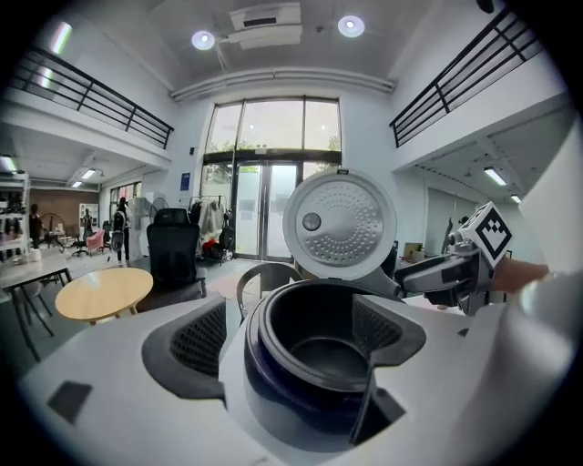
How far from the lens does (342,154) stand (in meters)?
3.410

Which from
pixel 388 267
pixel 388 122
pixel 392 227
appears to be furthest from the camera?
pixel 388 122

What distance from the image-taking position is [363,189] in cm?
33.2

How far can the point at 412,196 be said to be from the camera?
313.0cm

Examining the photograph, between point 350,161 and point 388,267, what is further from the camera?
point 350,161

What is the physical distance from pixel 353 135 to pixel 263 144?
253.0cm

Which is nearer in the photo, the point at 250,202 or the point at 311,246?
the point at 311,246

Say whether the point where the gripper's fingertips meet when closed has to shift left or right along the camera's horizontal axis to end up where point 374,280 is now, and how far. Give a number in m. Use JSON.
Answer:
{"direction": "right", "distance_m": 0.823}

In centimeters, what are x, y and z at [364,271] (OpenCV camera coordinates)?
(18.8, 10.6, 32.0)

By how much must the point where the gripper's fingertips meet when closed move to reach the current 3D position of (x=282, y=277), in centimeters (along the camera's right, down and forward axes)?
(-8.9, 43.4, 127.6)

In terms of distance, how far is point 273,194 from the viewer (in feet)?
12.206

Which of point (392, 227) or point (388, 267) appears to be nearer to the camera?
point (392, 227)

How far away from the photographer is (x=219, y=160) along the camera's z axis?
364.7 cm

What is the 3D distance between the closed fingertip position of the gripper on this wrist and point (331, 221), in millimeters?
276

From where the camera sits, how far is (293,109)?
11.382 ft

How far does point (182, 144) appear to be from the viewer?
3.313 metres

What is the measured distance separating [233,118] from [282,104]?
64.17 inches

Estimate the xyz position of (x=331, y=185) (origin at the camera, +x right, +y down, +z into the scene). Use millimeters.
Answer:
(106, -118, 348)

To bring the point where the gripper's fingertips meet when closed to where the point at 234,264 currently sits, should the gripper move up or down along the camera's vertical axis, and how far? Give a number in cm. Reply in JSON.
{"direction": "down", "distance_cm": 86.9}

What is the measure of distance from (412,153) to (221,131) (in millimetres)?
5277

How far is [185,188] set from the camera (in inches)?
135.52

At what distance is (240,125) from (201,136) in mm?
1247

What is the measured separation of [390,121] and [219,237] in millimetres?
5894

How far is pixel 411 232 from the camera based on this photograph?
10.518ft

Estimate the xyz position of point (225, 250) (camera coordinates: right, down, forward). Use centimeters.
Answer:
(-174.9, 55.9, 350.6)

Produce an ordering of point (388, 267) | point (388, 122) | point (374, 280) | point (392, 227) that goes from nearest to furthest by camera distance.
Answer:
point (392, 227) < point (374, 280) < point (388, 267) < point (388, 122)

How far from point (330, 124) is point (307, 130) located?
732mm
